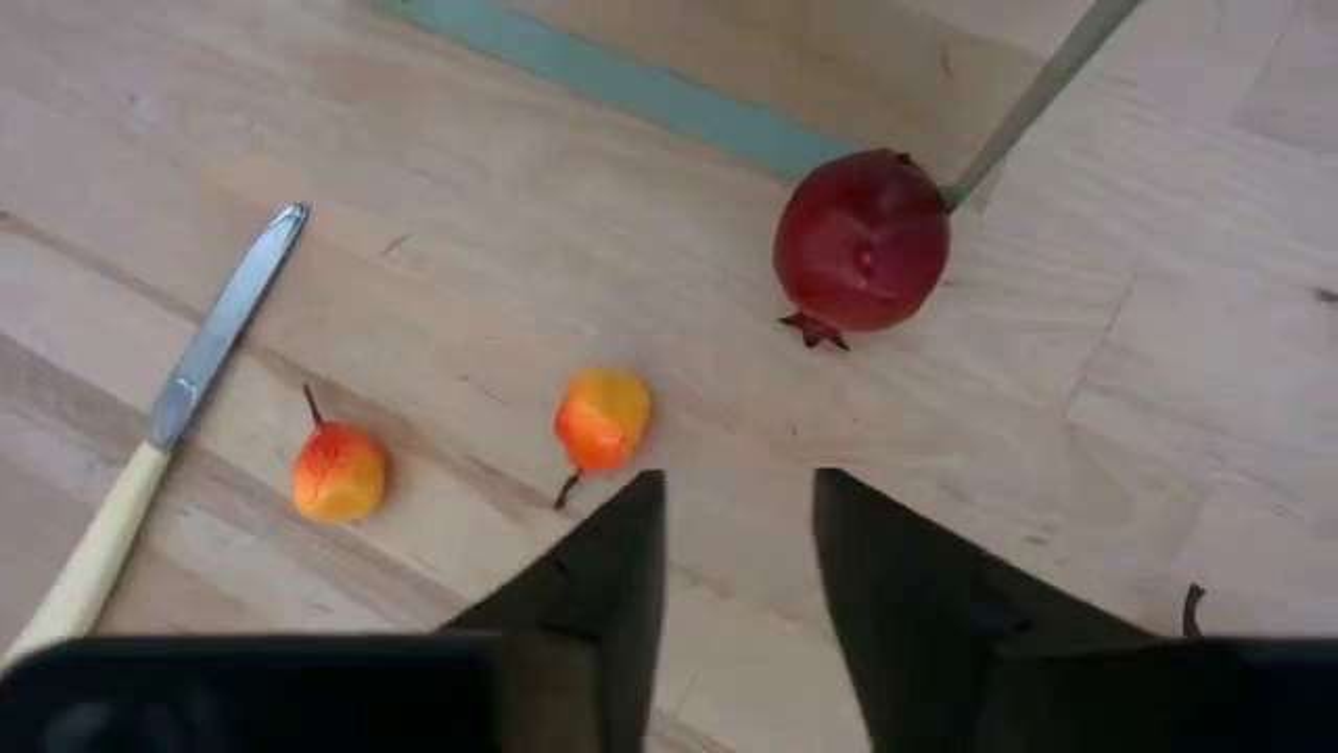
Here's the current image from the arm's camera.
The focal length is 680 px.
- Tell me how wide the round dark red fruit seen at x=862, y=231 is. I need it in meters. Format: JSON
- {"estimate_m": 0.04}
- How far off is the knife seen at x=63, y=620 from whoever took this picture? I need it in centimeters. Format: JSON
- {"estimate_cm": 26}
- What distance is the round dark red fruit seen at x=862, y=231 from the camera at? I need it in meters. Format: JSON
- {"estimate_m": 0.17}
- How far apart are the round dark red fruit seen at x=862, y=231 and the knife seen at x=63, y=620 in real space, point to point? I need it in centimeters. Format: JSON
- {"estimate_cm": 32}
